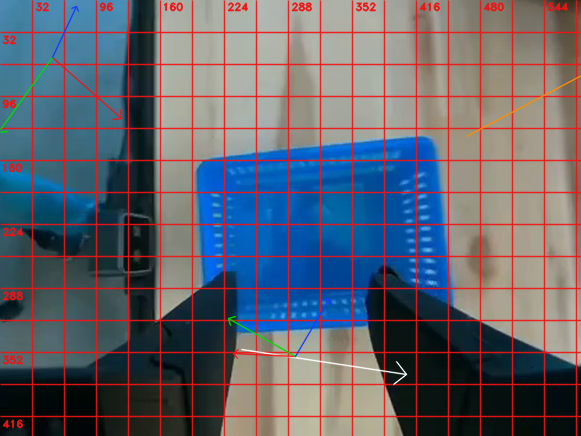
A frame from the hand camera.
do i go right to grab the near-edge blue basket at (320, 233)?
Yes
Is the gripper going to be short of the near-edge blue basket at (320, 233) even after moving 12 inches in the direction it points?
No
